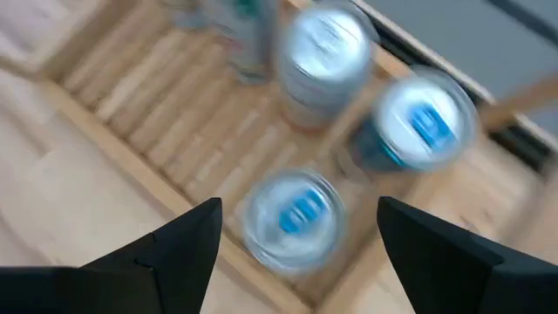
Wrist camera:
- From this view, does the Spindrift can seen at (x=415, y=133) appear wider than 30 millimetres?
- Yes.
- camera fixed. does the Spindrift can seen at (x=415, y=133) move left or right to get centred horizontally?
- Left.
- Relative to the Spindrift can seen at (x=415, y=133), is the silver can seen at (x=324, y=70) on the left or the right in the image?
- Left.
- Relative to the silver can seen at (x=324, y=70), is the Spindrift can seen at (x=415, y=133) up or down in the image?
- Down.
